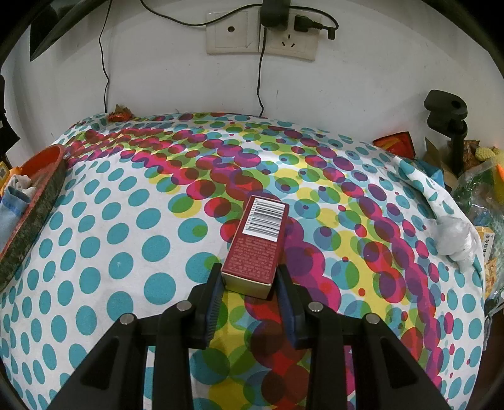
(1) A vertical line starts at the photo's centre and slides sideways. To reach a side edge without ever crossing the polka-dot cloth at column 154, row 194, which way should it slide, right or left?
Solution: right
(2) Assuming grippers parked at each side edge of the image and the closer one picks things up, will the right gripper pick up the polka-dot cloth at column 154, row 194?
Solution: no
